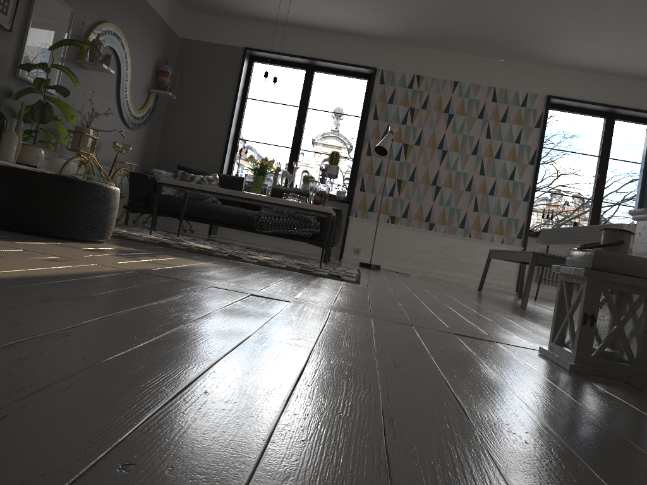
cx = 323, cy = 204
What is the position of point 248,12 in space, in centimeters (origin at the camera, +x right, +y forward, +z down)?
(-99, 738, -254)

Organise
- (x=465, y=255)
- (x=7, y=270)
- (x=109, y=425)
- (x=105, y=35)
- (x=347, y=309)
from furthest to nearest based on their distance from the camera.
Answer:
(x=465, y=255) > (x=105, y=35) > (x=347, y=309) > (x=7, y=270) > (x=109, y=425)

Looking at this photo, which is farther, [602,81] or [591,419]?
[602,81]

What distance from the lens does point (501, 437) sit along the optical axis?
36.3 inches

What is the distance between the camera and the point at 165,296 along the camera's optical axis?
172 centimetres

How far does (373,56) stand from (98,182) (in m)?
5.13

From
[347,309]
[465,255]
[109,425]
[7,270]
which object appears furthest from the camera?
[465,255]

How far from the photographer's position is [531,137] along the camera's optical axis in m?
7.33

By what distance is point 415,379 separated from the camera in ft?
4.06

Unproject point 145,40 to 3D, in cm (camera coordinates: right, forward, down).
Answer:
(-215, 673, -198)

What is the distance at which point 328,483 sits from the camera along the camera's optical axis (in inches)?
24.8

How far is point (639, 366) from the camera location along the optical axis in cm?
174

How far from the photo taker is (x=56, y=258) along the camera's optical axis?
7.11ft

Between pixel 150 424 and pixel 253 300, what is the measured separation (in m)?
1.34

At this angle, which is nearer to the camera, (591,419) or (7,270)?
(591,419)

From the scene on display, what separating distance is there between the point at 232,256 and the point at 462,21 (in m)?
4.22

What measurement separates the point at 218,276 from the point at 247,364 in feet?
5.06

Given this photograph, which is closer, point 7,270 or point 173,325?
point 173,325

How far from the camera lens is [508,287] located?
7196 millimetres

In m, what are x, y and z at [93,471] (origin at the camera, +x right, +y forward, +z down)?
(-0.23, 0.56, 0.27)

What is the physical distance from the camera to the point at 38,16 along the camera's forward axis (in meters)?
4.65

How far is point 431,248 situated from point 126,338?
6.45 metres

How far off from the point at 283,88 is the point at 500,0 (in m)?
34.4
